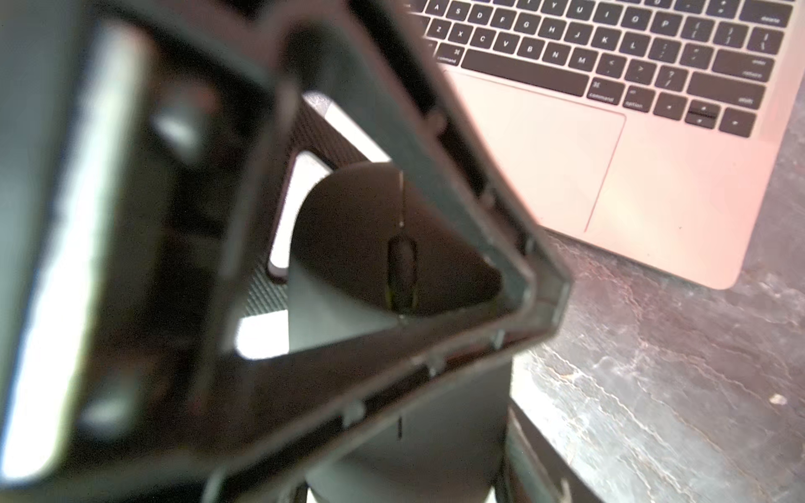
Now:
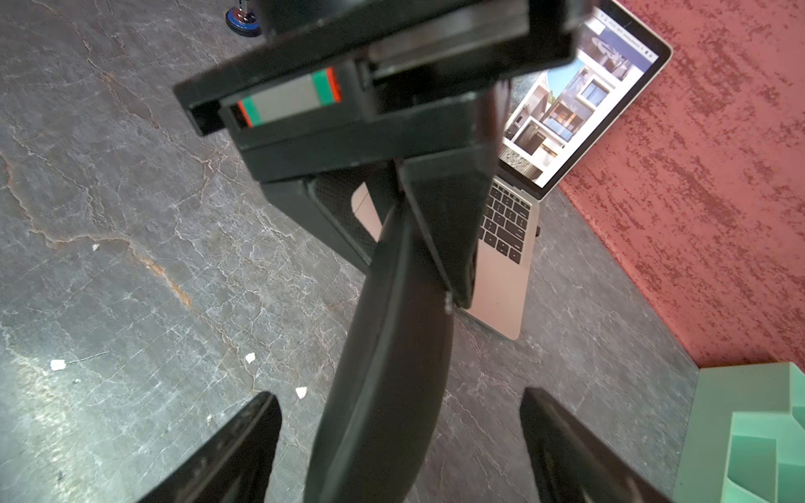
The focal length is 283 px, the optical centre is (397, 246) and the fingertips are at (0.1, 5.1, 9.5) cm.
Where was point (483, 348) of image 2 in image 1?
[647, 304]
